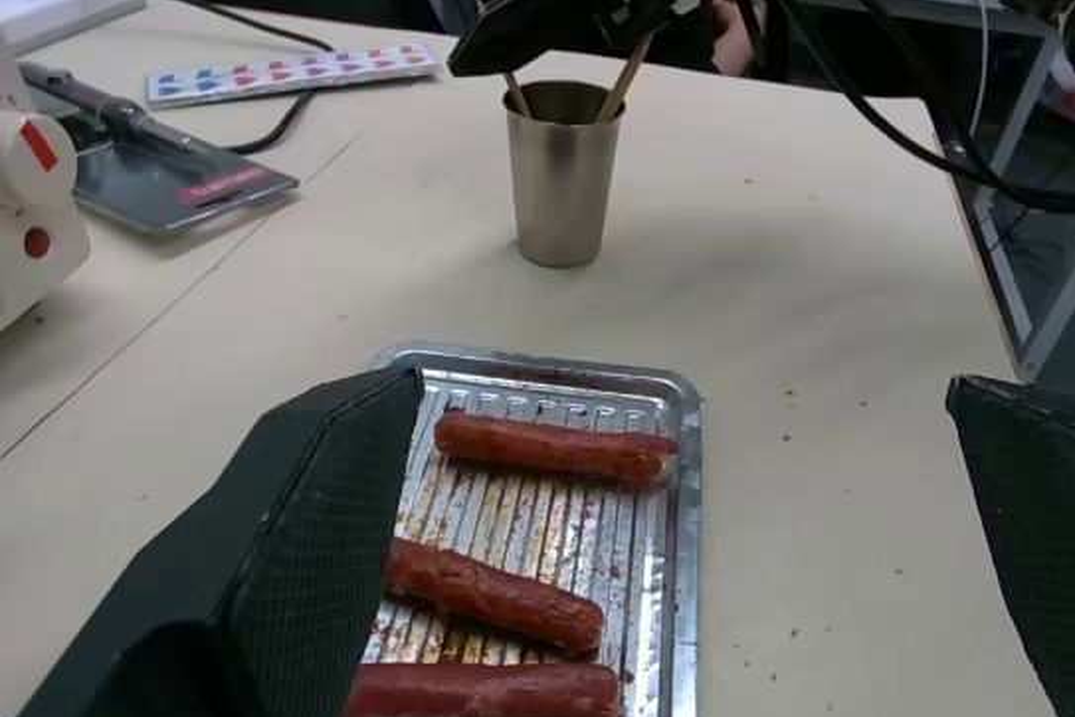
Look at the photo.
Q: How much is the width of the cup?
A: Maybe 5.4 cm.
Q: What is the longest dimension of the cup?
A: Roughly 10.8 cm at its longest.
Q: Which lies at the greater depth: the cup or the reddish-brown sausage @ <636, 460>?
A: The cup is farther.
